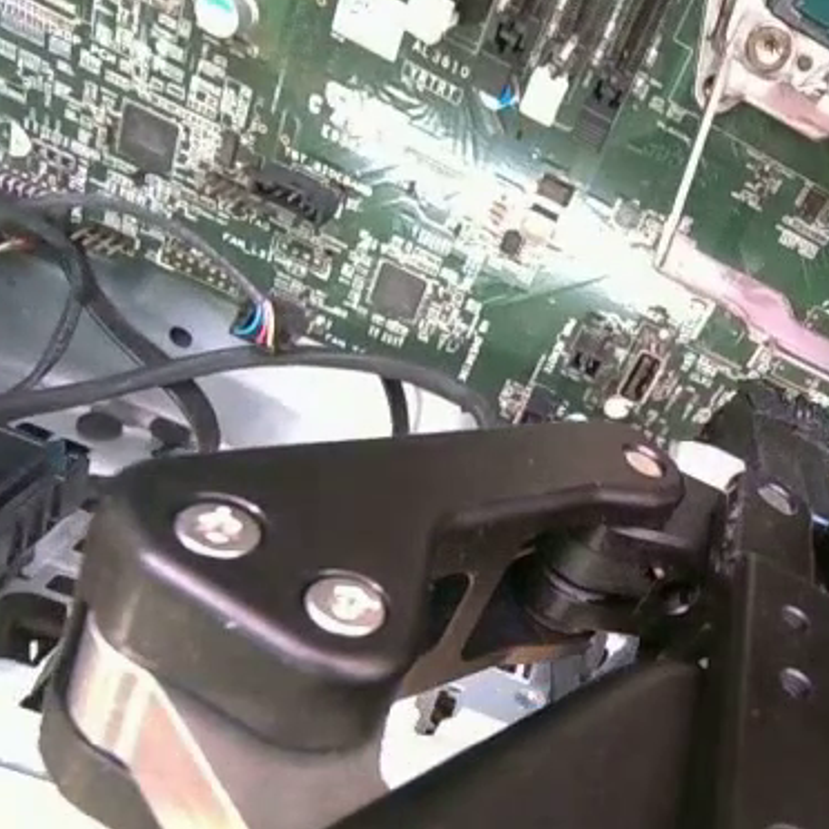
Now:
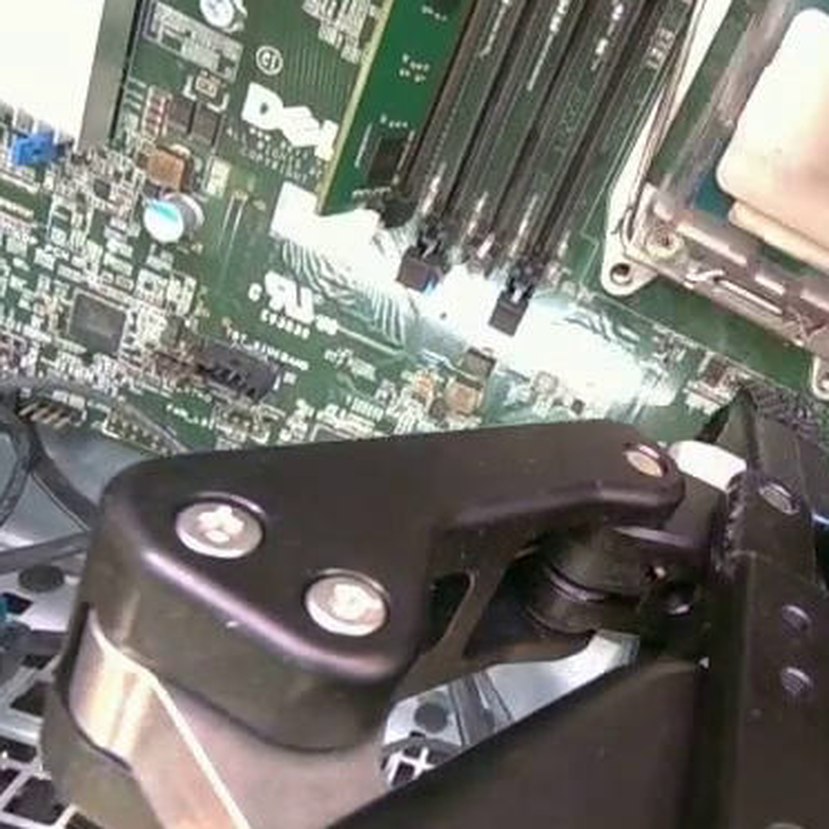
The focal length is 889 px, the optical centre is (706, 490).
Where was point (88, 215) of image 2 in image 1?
[134, 9]
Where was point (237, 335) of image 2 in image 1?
[296, 154]
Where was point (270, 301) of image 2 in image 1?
[332, 115]
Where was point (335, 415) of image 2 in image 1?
[400, 248]
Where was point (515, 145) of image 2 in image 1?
out of view
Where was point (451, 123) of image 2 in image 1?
out of view
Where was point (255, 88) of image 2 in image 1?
out of view
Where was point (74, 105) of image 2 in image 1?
out of view
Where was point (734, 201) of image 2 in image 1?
out of view
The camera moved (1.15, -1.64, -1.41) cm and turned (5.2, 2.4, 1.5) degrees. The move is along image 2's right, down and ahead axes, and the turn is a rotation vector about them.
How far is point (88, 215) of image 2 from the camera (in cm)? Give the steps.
Same point in image 1: (134, 9)
Lens distortion: too large to triangulate
Depth by eye ≈ 19.0 cm
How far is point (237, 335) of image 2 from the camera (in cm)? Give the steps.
Same point in image 1: (296, 154)
Lens distortion: small
Corrected for the turn = (296, 154) rotated by (-5.2, -2.4, -1.5) degrees = (255, 249)
Shift in y = 249 − 335 = -86 px
Pixels from centre = 249 − 490 = -241 px
Depth = (focal length × move down − pixels from centre × move ahead) ÷ shift = (889 × (-1.64) − (-241) × (-1.41)) ÷ (-86) = (-1457.96 − 339.81) ÷ (-86) = -1797.77 ÷ (-86) = 20.9 cm
